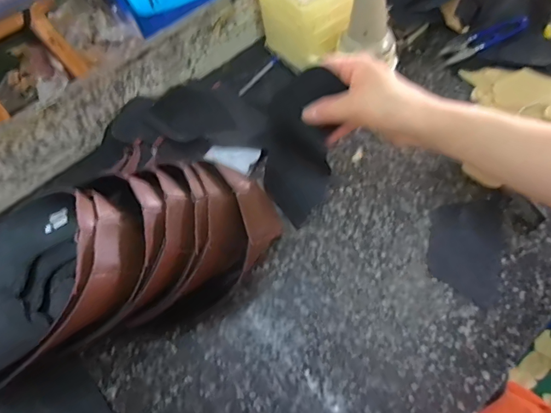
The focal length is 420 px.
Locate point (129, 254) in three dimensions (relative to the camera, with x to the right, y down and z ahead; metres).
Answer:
(-0.135, 0.045, 0.400)

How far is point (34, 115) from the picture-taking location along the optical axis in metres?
0.498

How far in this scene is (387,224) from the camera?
46.6cm

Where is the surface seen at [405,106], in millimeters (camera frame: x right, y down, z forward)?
(114, -87, 361)

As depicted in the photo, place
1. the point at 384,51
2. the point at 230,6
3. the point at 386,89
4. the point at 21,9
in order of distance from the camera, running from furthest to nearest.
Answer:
1. the point at 21,9
2. the point at 230,6
3. the point at 384,51
4. the point at 386,89

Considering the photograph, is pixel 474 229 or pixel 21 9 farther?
pixel 21 9

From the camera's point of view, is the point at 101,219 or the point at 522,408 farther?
the point at 522,408

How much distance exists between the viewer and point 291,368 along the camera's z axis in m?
0.403

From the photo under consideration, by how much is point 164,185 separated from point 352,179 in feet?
0.700

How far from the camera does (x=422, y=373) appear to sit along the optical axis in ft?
1.273

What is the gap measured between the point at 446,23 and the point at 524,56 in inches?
4.48

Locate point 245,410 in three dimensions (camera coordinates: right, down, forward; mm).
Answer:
(-26, 189, 390)

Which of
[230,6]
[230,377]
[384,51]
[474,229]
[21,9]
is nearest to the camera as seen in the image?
[230,377]

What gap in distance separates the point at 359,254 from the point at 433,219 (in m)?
0.093

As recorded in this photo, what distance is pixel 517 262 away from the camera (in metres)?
0.431

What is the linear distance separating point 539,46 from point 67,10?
1.896 m

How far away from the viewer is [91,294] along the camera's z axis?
0.372 metres

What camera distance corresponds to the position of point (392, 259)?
0.446 m

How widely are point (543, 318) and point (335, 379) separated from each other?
0.217 m

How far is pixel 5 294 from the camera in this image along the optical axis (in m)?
0.443

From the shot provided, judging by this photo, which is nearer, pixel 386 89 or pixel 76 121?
pixel 386 89

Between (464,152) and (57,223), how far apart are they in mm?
413

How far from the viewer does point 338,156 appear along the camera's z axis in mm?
513
